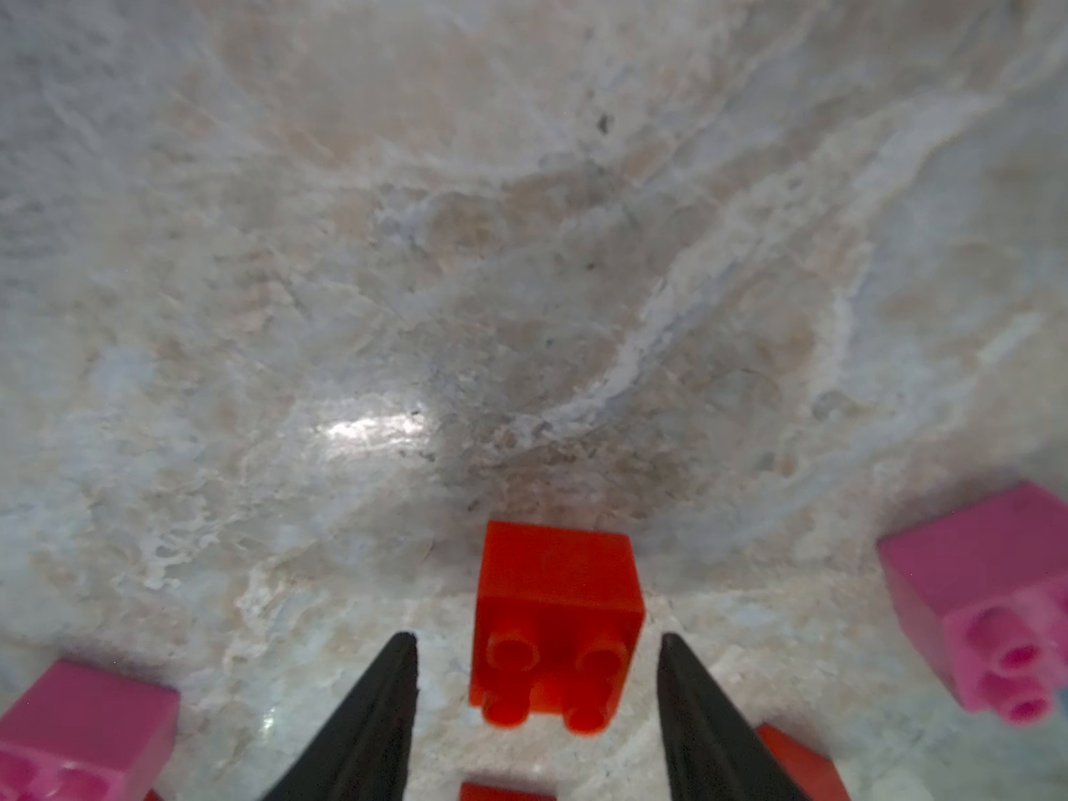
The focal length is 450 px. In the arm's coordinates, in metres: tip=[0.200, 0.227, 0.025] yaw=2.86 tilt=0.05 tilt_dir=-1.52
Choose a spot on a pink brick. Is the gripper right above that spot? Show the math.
Pink brick: pixel (1014, 589)
Where the gripper would land: (547, 657)
Error right in the image ≈ 0.084 m
Error up in the image ≈ 0.023 m
Image right, in the arm's axes = (cos(yaw), sin(yaw)) = (cos(2.86), sin(2.86)) = (-0.961, 0.278)
Image up, in the arm's axes = (-sin(yaw), cos(yaw)) = (-0.278, -0.961)
Move = error right × image right + error up × image up = 0.084 × (-0.961, 0.278) + 0.023 × (-0.278, -0.961) = (-0.087, 0.001) m
New position = tip + move = (0.200, 0.227) + (-0.087, 0.001) = (0.113, 0.228) m
Distance to move = √((-0.087)² + 0.001²) = 0.087 m
Lined up (within 0.02 m)? 0.087 ≥ 0.02, so no
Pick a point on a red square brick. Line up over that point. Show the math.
Red square brick: pixel (556, 589)
Where the gripper would land: (547, 657)
Error right in the image ≈ 0.001 m
Error up in the image ≈ 0.021 m
Image right, in the arm's axes = (cos(yaw), sin(yaw)) = (cos(2.86), sin(2.86)) = (-0.961, 0.278)
Image up, in the arm's axes = (-sin(yaw), cos(yaw)) = (-0.278, -0.961)
Move = error right × image right + error up × image up = 0.001 × (-0.961, 0.278) + 0.021 × (-0.278, -0.961) = (-0.007, -0.020) m
New position = tip + move = (0.200, 0.227) + (-0.007, -0.020) = (0.193, 0.207) m
Distance to move = √((-0.007)² + (-0.020)²) = 0.021 m
Lined up before moving (within 0.02 m)? 0.021 ≥ 0.02, so no
